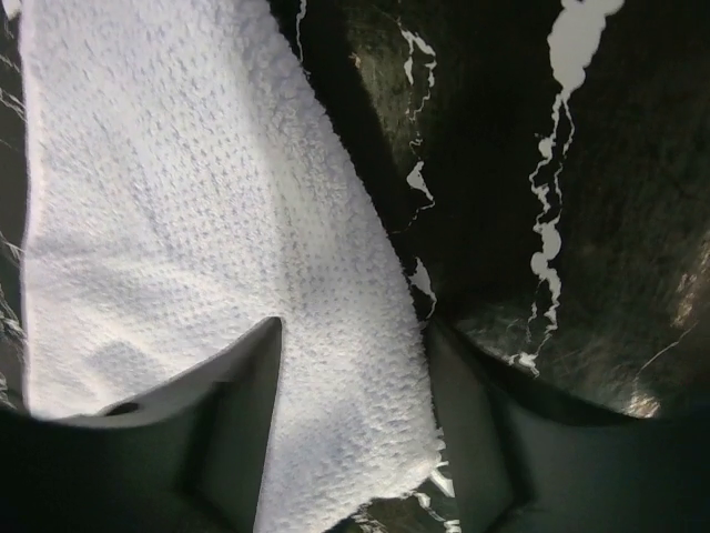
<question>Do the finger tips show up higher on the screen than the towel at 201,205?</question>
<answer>no</answer>
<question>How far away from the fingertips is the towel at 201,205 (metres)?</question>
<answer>0.068</answer>
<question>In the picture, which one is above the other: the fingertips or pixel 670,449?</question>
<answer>the fingertips</answer>
